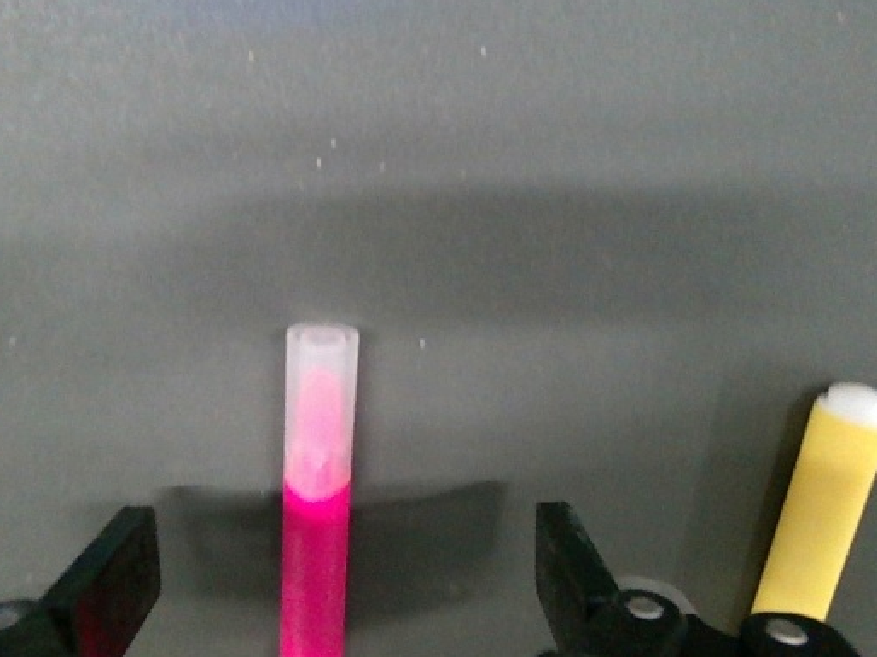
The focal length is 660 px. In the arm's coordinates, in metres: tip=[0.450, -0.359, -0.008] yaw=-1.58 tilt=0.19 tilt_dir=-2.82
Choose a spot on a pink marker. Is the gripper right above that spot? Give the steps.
Pink marker: pixel (314, 565)
Spot straight below the gripper: (349, 549)
Offset right in the picture ≈ -0.008 m
Offset up in the picture ≈ 0.001 m
Picture right, in the arm's axes = (cos(yaw), sin(yaw)) = (cos(-1.58), sin(-1.58)) = (-0.009, -1.000)
Picture up, in the arm's axes = (-sin(yaw), cos(yaw)) = (1.000, -0.009)
Move = offset right · picture right + offset up · picture up = -0.008 · (-0.009, -1.000) + 0.001 · (1.000, -0.009) = (0.001, 0.008) m
Target = tip + move = (0.450, -0.359) + (0.001, 0.008) = (0.451, -0.351) m
Length of the move = √(0.001² + 0.008²) = 0.008 m
Lined up (within 0.02 m)? 0.008 < 0.02, so yes
